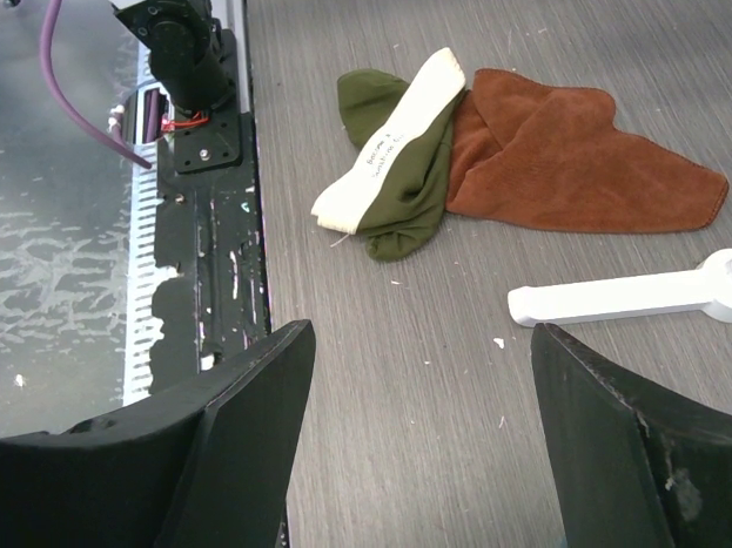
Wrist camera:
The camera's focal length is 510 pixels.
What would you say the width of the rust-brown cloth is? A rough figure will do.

About 14 cm.

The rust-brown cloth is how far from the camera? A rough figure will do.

The rust-brown cloth sits about 44 cm away.

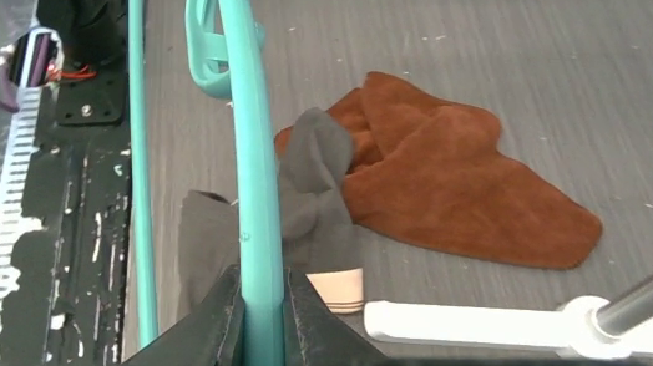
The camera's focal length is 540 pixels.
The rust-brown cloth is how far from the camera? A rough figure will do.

The rust-brown cloth sits about 47 cm away.

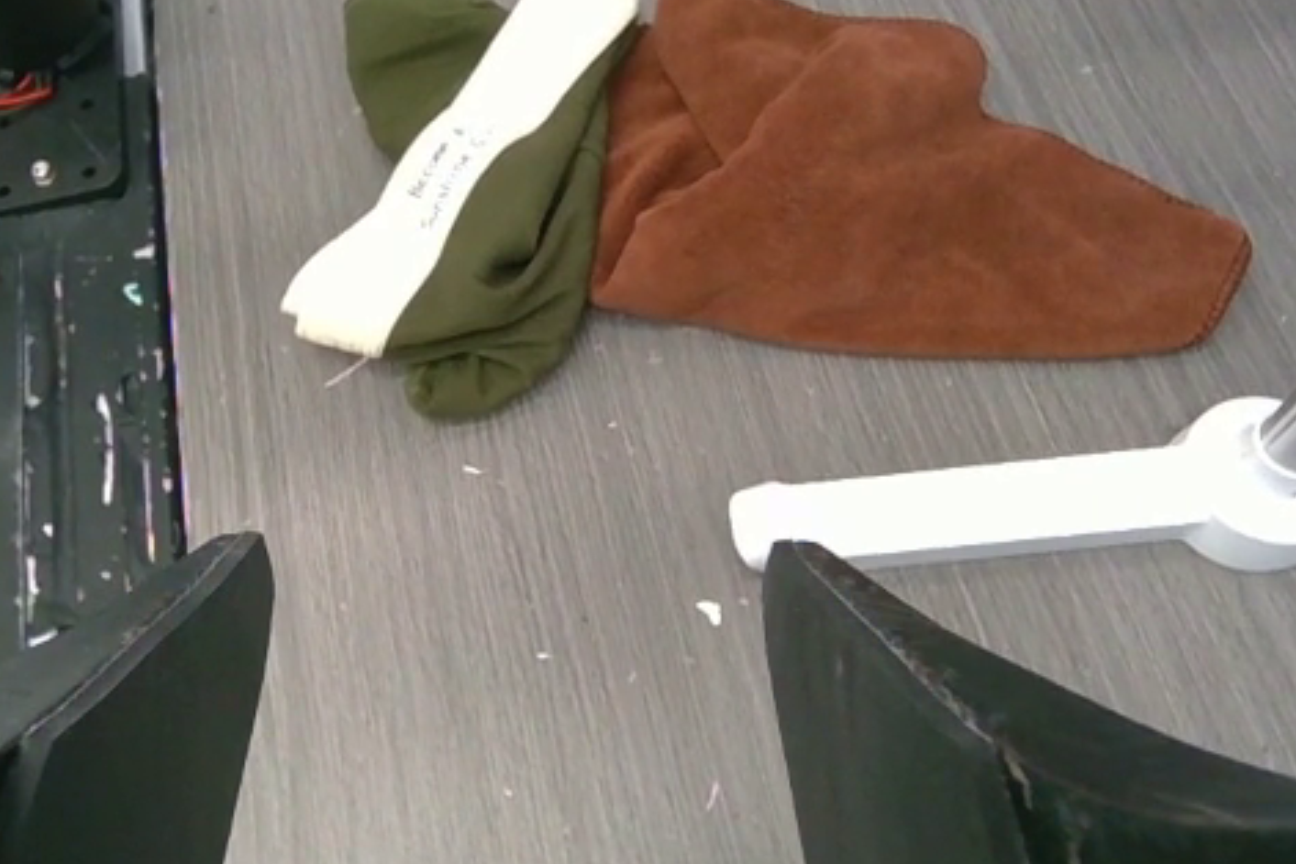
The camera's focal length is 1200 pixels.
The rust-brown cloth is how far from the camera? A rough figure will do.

The rust-brown cloth sits about 45 cm away.

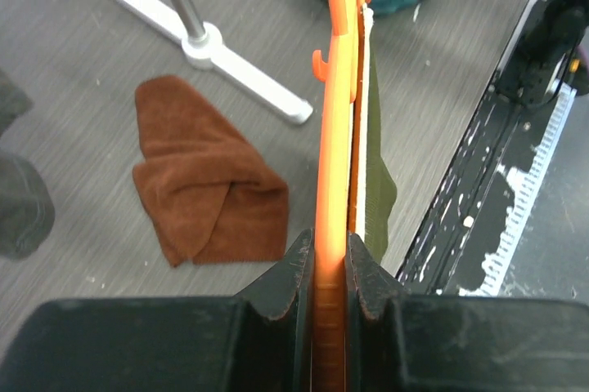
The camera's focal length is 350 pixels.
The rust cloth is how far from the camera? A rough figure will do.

The rust cloth sits about 43 cm away.

